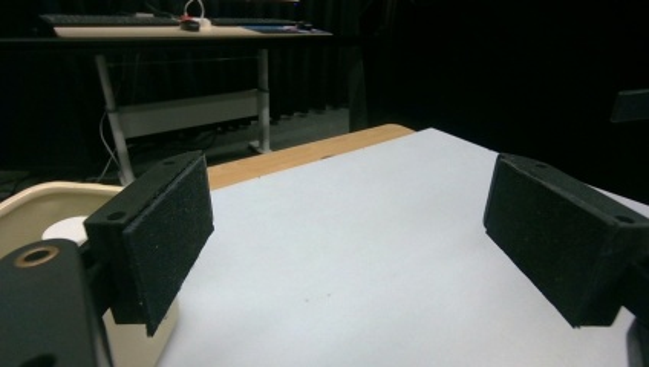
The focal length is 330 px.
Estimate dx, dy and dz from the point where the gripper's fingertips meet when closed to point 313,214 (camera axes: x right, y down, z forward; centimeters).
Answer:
(-2.3, 3.4, 27.6)

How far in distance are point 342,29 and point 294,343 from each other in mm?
2650

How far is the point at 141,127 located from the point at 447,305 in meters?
1.667

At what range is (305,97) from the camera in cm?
255.7

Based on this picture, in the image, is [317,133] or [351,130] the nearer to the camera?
[351,130]

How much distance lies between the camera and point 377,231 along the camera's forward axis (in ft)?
1.208

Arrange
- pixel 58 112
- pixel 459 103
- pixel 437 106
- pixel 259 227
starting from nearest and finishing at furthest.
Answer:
pixel 259 227, pixel 459 103, pixel 437 106, pixel 58 112

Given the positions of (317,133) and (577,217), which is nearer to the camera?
(577,217)

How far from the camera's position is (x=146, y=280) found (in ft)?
0.200

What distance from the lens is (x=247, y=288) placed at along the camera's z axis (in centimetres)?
28.7

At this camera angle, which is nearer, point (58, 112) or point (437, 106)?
point (437, 106)

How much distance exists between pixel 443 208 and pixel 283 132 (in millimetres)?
2008

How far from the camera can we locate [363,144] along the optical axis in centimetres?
62.3

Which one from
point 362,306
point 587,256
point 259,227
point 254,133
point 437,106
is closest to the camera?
point 587,256

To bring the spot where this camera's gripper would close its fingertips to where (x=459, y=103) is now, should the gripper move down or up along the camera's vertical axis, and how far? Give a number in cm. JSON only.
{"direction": "up", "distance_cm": 28.8}

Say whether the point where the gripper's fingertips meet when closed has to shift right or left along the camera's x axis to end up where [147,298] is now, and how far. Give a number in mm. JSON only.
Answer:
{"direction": "left", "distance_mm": 43}

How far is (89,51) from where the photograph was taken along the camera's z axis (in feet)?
2.887

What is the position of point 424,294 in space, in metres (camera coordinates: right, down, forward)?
(0.088, 0.097, 0.292)

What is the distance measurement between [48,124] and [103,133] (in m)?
0.218

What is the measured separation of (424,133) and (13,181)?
198.4cm

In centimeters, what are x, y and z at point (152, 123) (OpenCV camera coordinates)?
(-83.1, -29.5, 159.8)

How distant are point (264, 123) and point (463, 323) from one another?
175.1 cm

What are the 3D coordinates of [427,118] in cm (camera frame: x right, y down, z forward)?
(41.5, -26.3, 133.3)

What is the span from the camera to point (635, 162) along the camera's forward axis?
0.763 metres

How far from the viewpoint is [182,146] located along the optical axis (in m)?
2.046

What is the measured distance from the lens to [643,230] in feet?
0.214

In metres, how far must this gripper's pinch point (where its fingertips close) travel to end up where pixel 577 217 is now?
0.061
